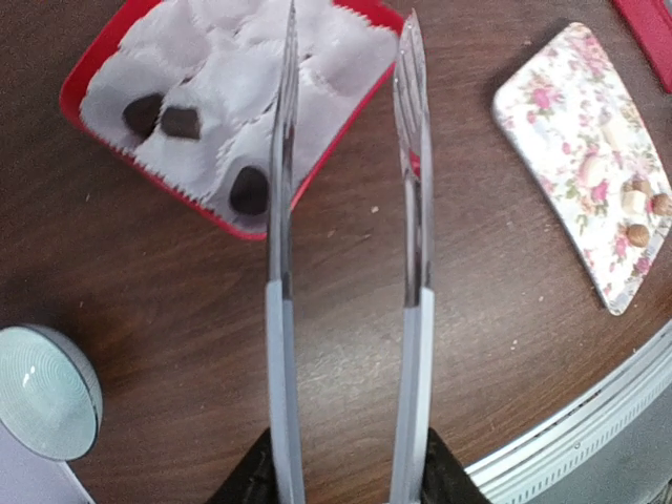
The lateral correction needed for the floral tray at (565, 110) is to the right.
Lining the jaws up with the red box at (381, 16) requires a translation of 23 millimetres to the right and 160 millimetres up.
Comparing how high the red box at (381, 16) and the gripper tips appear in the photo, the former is higher.
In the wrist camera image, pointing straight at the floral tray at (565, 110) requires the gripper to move up.
